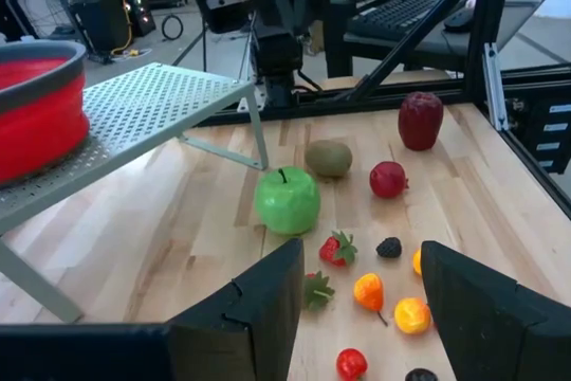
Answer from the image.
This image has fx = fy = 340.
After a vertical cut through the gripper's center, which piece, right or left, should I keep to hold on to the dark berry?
right
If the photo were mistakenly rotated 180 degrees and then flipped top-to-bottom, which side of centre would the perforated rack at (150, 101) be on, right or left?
right
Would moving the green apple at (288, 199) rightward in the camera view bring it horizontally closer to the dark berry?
yes
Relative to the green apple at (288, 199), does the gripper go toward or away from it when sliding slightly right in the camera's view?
away from
